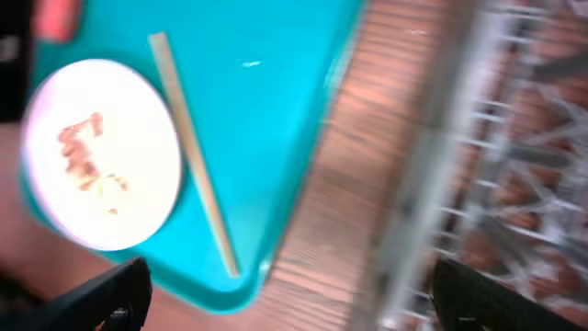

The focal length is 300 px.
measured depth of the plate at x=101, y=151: 293 mm
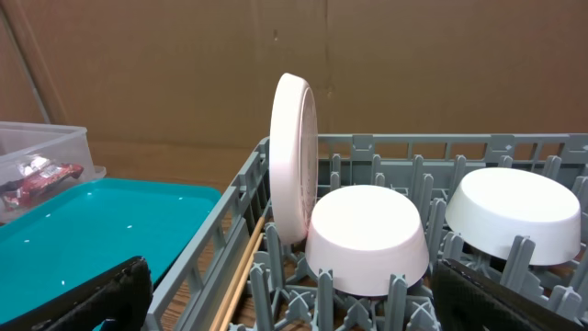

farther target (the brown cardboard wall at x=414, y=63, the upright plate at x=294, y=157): the brown cardboard wall
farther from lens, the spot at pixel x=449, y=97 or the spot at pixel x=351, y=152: the spot at pixel x=449, y=97
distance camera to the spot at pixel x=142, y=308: 90 mm
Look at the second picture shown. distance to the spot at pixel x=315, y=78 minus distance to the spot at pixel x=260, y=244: 222 mm
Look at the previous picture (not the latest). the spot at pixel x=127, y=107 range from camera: 289 mm
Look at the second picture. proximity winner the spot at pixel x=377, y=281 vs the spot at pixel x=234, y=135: the spot at pixel x=377, y=281
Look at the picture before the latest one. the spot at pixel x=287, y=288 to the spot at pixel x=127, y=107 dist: 232 mm
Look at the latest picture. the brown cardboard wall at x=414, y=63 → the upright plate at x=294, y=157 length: 380 mm
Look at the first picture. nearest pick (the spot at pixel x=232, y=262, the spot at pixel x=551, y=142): the spot at pixel x=551, y=142
